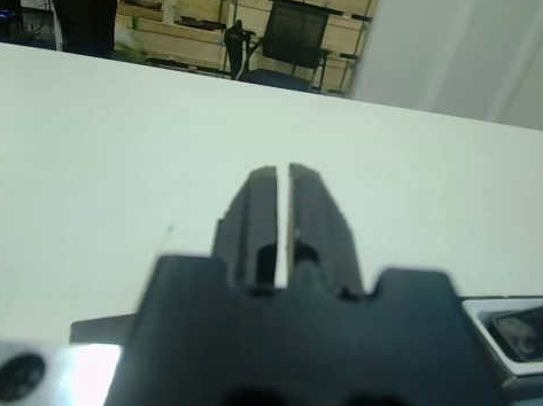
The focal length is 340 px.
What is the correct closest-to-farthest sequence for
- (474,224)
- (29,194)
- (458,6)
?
1. (29,194)
2. (474,224)
3. (458,6)

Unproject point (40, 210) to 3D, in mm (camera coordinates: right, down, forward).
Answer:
(-160, 5, 239)

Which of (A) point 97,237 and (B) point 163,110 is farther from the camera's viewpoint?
(B) point 163,110

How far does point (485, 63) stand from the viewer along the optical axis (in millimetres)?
2292

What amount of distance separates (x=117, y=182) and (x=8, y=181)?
76 mm

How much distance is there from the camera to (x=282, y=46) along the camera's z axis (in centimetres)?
222.0

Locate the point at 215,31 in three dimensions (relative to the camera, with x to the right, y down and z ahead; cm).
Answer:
(-39.4, -120.5, 237.6)

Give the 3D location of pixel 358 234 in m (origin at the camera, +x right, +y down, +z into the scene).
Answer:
(0.071, 0.026, 0.272)

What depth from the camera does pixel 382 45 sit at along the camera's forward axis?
2.409 m

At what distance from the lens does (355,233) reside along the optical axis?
273 mm

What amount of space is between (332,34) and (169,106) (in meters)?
2.395

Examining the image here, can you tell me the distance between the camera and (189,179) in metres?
0.309

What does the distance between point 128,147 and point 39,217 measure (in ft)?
0.440

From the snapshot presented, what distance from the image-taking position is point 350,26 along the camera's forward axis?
248.5 centimetres

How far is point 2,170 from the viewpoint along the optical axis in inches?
10.87

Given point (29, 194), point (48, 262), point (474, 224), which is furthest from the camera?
point (474, 224)

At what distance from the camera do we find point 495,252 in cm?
28.0

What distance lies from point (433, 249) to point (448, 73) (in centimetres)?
258.0

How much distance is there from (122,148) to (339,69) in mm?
2574

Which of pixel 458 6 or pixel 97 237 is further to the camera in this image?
pixel 458 6

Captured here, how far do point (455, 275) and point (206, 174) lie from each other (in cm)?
22.5

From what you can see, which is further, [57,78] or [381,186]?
[57,78]

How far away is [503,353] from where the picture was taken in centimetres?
16.2
